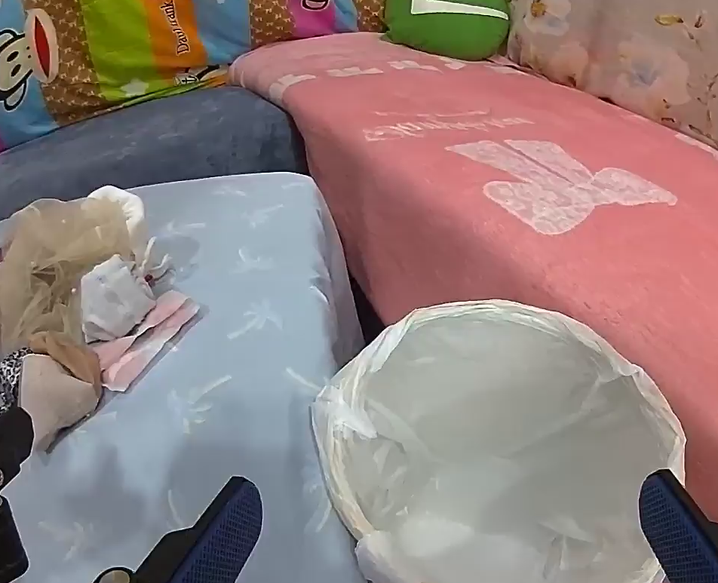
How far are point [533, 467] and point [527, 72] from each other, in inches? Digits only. 42.2
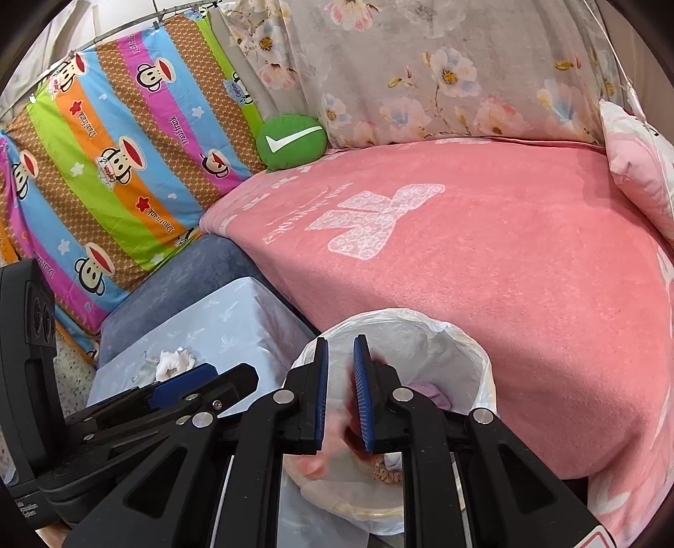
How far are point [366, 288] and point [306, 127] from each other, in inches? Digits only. 42.2
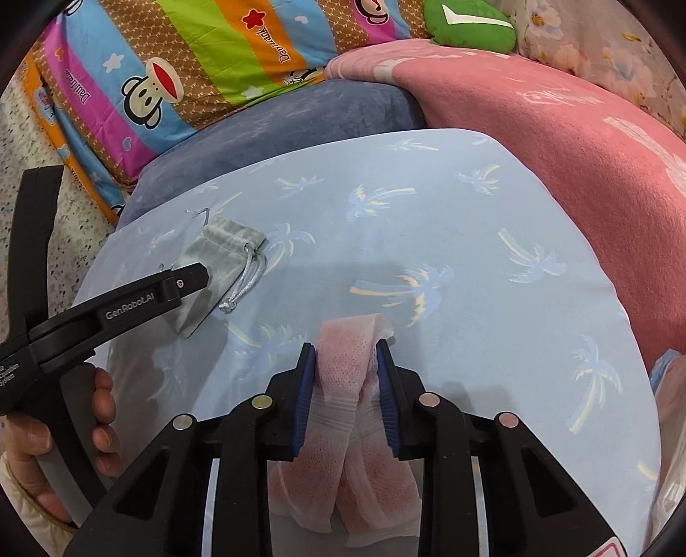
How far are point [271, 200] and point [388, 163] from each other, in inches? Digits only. 4.4
